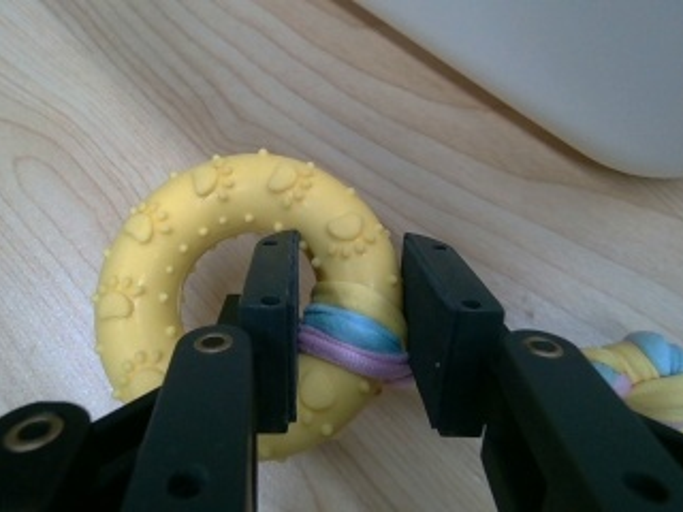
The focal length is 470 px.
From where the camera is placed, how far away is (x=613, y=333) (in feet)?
0.433

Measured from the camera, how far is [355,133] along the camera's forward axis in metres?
0.152

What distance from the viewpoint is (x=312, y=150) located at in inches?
5.89

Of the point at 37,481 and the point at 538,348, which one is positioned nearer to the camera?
the point at 37,481

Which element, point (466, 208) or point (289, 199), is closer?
point (289, 199)

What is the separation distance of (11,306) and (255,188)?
3.61 inches

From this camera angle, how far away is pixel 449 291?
81 mm

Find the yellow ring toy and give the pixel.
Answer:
[148,295]

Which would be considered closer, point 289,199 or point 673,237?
point 289,199

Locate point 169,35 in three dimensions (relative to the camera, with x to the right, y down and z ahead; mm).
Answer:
(-63, -81, 165)

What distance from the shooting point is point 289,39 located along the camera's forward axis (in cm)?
16.4

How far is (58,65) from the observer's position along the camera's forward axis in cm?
16.0

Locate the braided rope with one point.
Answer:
(353, 340)

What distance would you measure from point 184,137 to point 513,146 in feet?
0.349

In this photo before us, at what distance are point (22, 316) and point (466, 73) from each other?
15.4 centimetres

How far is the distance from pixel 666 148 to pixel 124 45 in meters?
0.174

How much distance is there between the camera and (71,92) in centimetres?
15.6

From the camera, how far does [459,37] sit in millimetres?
137

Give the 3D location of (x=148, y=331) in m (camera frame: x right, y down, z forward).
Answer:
(-0.040, 0.015, 0.092)
